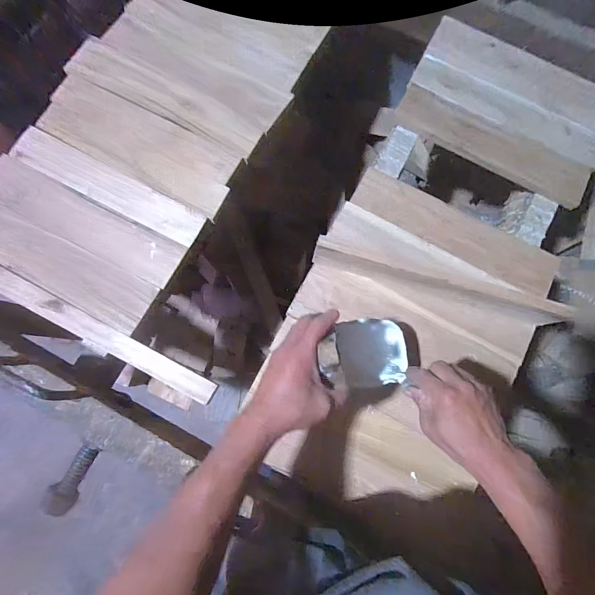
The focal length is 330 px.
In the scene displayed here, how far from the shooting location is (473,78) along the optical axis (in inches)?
27.35

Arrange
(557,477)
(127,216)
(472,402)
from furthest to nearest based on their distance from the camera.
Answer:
1. (557,477)
2. (127,216)
3. (472,402)

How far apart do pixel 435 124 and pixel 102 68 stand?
2.283 ft

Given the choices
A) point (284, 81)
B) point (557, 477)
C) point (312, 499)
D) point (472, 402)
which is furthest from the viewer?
point (557, 477)

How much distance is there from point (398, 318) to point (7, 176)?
79.1 cm

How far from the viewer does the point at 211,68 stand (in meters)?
0.70

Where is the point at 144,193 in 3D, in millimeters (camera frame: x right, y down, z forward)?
(-291, -197, 636)

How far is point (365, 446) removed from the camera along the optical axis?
545mm

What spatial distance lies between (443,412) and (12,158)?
0.87m

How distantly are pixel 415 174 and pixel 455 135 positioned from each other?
20.34 inches

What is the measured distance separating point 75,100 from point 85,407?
1.962 feet

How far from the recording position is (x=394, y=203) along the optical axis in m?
0.65

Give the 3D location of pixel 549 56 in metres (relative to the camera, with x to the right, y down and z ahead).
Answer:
(0.534, -0.509, 0.706)

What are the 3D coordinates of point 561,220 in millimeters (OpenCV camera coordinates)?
(830, -242, 1050)

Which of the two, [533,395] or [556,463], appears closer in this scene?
[556,463]

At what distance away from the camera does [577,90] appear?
0.66m

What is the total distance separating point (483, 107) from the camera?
0.68 m

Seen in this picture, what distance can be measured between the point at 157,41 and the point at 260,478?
34.81 inches

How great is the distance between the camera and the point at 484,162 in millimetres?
680

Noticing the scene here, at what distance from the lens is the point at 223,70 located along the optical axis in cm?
69.8

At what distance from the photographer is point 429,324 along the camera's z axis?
58.3cm

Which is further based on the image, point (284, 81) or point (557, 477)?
point (557, 477)
